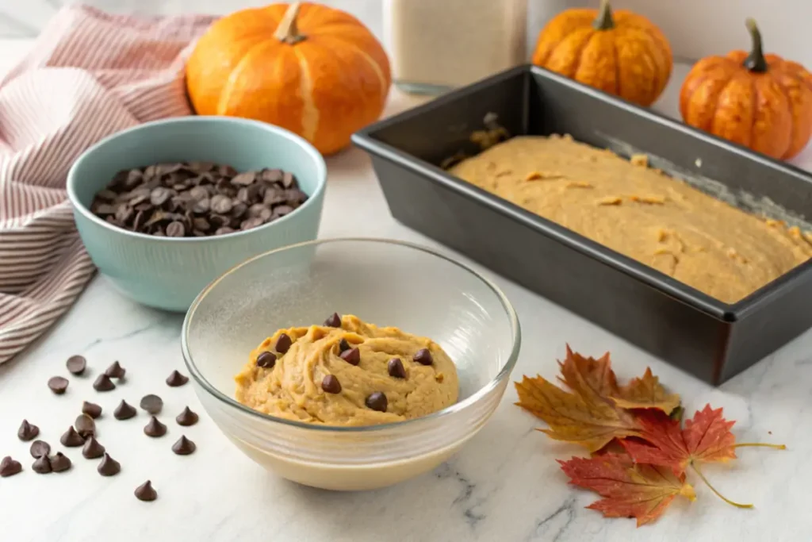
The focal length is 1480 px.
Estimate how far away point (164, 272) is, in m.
0.773
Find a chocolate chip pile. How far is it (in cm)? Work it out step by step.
Position in the image: (196, 199)
Opposite edges: (90, 205), (306, 194)
Size in pixels = √((306 - 90)² + (205 - 194)²) = 216 px
Actual size ≈ 12.0 cm
Distance = focal length × actual size / size in pixels = 1480 × 12.0 / 216 = 82.2 cm
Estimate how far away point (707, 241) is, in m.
0.792
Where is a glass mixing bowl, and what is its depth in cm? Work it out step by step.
Position in the image: (372, 300)
Opposite edges: (184, 356), (518, 348)
Size in pixels = √((518 - 184)² + (356 - 348)²) = 334 px
Actual size ≈ 16.5 cm
Distance = focal length × actual size / size in pixels = 1480 × 16.5 / 334 = 73.1 cm
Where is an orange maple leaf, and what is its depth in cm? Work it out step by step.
Position in the image: (627, 486)
Opposite edges: (562, 470), (694, 499)
Size in pixels = √((694 - 562)² + (499 - 470)²) = 135 px
Actual size ≈ 6.2 cm
Distance = focal length × actual size / size in pixels = 1480 × 6.2 / 135 = 68.0 cm
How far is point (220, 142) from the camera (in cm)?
87.9
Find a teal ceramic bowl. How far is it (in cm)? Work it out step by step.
Position in the image: (189, 255)
Opposite edges: (82, 240), (323, 160)
Size in pixels = √((323 - 82)² + (240 - 160)²) = 254 px
Actual size ≈ 13.7 cm
Distance = focal length × actual size / size in pixels = 1480 × 13.7 / 254 = 79.8 cm
